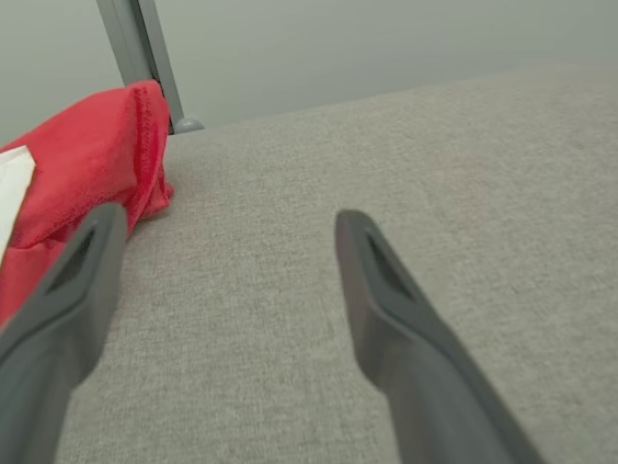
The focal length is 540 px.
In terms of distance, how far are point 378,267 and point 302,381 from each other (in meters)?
0.105

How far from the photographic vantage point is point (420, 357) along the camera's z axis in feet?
0.260

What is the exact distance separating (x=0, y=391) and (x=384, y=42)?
2.070 feet

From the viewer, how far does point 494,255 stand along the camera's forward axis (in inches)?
9.20

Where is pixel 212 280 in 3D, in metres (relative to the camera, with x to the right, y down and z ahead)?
(-0.043, 0.021, 0.234)

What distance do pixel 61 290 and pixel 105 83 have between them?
60.8 cm

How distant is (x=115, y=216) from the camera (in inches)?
3.76

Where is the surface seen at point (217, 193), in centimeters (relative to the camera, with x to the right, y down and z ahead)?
(-5.1, -2.2, 29.3)

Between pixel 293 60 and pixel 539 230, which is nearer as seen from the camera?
pixel 539 230

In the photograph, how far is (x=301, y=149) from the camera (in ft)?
1.076

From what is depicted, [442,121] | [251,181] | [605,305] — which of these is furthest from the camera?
[442,121]

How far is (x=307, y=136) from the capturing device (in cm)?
34.7

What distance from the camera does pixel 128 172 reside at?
247 millimetres

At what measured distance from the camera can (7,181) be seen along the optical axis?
8.09 inches

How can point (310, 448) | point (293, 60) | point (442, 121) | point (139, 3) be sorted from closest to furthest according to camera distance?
point (310, 448), point (442, 121), point (139, 3), point (293, 60)

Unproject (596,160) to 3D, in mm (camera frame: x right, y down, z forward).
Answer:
(141, -36, 281)

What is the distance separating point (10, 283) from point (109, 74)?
497 millimetres

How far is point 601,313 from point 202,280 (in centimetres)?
15.3

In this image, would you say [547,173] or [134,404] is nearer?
[134,404]

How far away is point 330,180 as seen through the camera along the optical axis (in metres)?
0.292

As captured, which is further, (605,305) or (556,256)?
(556,256)

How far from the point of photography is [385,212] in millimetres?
263

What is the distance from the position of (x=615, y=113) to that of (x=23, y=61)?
59.3 cm
